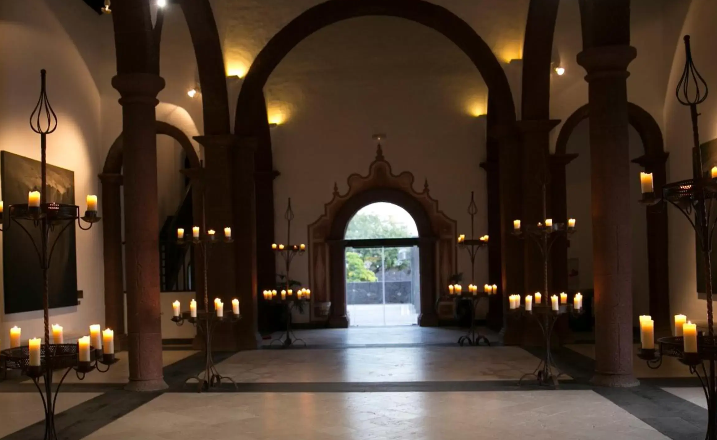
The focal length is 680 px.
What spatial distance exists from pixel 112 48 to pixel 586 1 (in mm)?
9238

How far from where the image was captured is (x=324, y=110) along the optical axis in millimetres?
16903

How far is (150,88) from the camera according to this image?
8.36m

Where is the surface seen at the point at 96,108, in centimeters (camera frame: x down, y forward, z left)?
(-213, 1319, 500)

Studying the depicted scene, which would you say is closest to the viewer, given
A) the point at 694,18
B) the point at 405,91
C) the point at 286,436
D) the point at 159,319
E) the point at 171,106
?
the point at 286,436

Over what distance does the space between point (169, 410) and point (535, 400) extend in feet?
12.6

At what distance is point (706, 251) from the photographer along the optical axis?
414 cm

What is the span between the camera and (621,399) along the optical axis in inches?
277

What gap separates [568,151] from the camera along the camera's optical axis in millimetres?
15696

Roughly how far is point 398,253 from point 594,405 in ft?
35.2

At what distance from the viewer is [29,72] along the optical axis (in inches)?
423

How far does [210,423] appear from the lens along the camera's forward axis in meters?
6.47

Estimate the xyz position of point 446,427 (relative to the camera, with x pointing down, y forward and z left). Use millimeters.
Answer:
(1846, 6039, -778)

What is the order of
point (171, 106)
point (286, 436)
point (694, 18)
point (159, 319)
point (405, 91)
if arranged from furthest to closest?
point (405, 91) > point (171, 106) > point (694, 18) > point (159, 319) > point (286, 436)

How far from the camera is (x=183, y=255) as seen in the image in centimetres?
1537

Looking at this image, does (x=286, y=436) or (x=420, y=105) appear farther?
(x=420, y=105)

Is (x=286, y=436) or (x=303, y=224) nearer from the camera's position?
(x=286, y=436)

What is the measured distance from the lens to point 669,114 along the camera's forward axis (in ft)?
41.0

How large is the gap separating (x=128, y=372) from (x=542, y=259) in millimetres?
6821

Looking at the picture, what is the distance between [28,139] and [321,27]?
17.5ft

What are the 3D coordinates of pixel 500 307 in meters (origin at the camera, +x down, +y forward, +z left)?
(1.88, 14.57, -3.04)

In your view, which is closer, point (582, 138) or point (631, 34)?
point (631, 34)

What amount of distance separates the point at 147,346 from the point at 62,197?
15.6 ft
